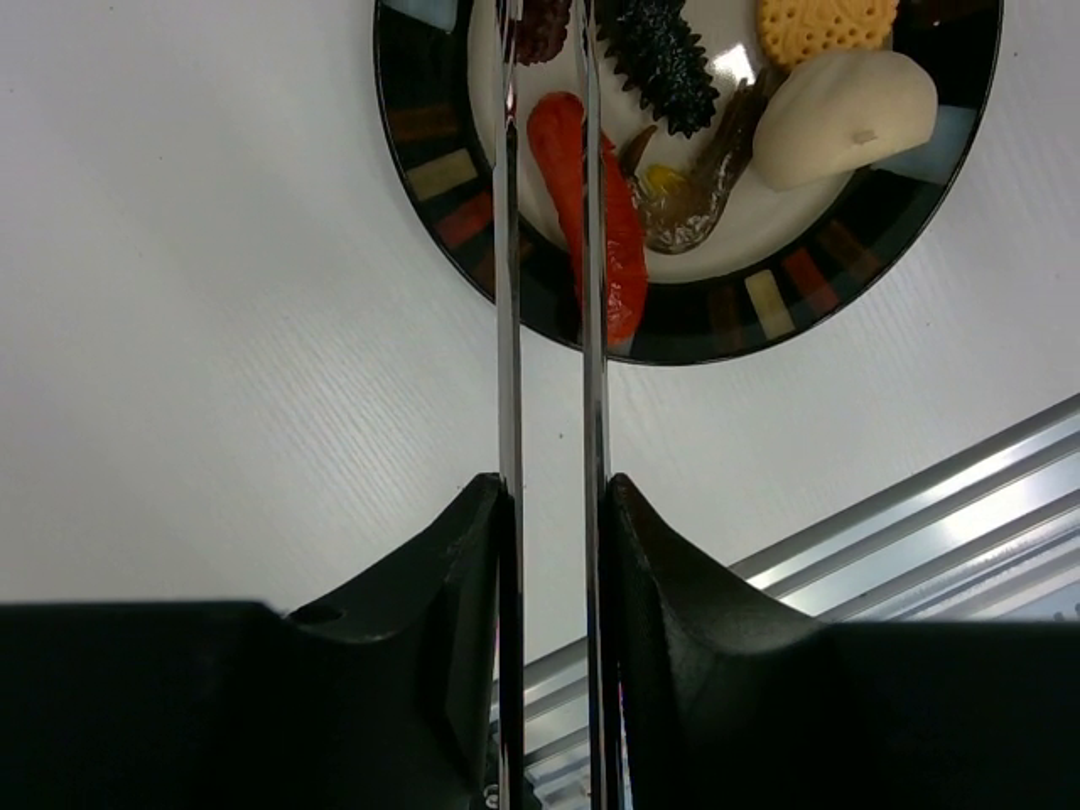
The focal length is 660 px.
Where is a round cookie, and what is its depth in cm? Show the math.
Position in the image: (797, 29)
Opposite edges: (760, 35), (888, 35)
Size in pixels = 888 - 760 = 128 px
Actual size ≈ 4.5 cm
Depth = focal length × actual size / size in pixels = 660 × 4.5 / 128 = 23.2 cm
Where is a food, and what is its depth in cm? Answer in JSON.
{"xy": [853, 108], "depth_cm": 20.4}
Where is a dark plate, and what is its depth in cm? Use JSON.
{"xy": [736, 313], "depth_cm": 27.1}
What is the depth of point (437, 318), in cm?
29.2
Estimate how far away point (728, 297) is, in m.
0.271
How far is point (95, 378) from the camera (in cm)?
30.2
